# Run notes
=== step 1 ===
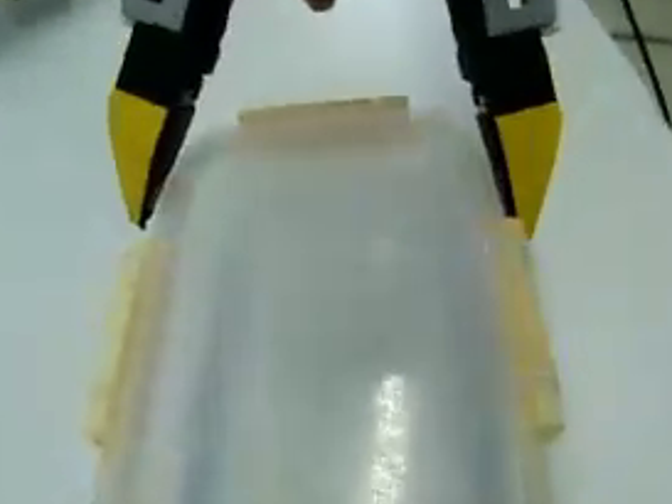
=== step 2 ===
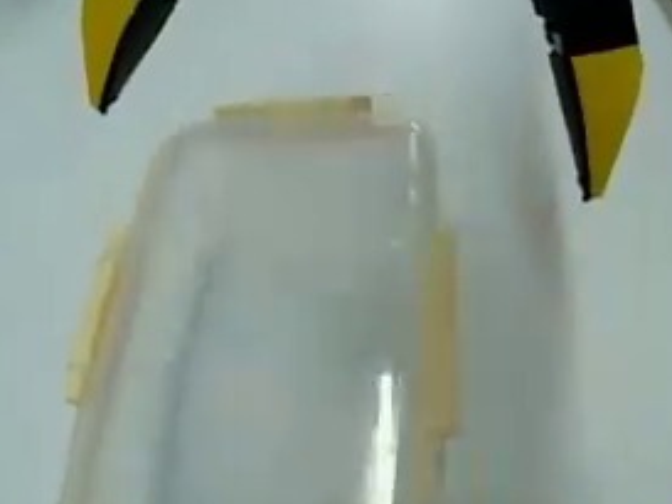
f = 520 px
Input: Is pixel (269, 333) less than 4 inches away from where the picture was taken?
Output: No
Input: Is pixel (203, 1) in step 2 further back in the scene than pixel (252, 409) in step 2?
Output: Yes
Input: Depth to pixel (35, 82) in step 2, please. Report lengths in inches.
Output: The depth is 14.9 inches.
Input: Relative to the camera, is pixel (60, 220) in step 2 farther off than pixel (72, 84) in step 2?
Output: No
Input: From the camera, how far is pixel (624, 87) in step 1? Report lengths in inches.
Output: It's roughly 11.7 inches from the lens.
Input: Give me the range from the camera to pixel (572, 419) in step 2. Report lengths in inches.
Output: Its depth is about 7.5 inches.
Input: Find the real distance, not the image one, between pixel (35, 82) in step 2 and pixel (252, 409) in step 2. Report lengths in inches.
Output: Around 13.8 inches, point to point.
